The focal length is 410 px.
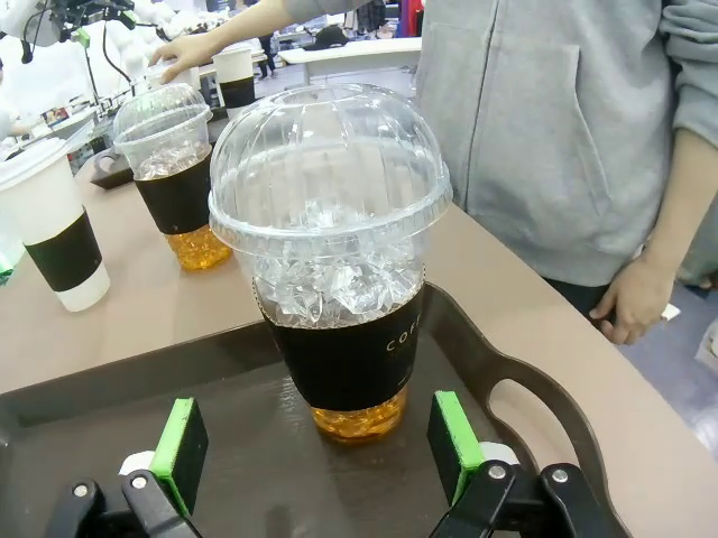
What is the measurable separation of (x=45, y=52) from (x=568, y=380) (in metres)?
2.82

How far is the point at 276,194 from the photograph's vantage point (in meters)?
0.13

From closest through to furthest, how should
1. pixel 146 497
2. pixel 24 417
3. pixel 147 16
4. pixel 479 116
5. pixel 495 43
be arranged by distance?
pixel 146 497
pixel 24 417
pixel 495 43
pixel 479 116
pixel 147 16

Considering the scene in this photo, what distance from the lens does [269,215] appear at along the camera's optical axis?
12.9cm

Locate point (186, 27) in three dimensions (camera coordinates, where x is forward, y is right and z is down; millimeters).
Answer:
(2054, -1088, -1586)

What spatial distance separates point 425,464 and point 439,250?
0.21m

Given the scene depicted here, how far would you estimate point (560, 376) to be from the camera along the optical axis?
0.795 ft

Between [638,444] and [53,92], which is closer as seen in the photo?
[638,444]

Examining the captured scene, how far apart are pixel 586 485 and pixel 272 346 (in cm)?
22.6

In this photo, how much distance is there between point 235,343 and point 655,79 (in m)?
0.45

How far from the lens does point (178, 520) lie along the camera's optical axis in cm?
6.6

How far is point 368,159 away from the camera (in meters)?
0.13

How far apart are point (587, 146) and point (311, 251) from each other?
35.0 centimetres

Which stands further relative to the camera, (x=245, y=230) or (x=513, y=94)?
(x=513, y=94)

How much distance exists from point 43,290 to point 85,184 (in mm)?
388

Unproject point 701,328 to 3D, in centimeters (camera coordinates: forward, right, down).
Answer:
(128.0, 146.0, 21.4)

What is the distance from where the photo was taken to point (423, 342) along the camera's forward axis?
0.907ft

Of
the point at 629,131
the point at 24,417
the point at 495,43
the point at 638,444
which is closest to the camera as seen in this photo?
the point at 638,444

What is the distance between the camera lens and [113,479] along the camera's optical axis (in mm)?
202

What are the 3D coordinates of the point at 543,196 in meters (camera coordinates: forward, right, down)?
(0.397, 0.196, -0.088)

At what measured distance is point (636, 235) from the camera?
381mm

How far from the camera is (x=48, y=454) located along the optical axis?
0.694ft

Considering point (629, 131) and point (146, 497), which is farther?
point (629, 131)
